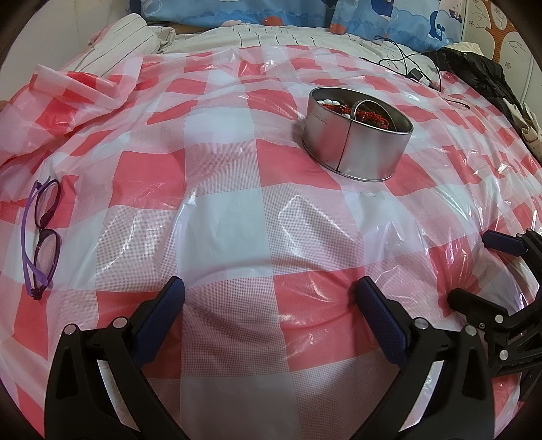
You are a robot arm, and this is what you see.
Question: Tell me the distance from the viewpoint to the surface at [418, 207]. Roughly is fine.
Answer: Approx. 0.14 m

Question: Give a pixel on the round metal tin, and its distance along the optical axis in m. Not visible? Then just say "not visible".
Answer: [356, 142], 0.14 m

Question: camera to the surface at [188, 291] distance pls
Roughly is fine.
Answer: Approx. 0.10 m

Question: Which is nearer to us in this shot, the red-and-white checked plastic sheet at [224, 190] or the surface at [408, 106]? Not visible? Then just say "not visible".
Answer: The red-and-white checked plastic sheet at [224, 190]

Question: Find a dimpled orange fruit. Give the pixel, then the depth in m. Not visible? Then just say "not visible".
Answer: not visible

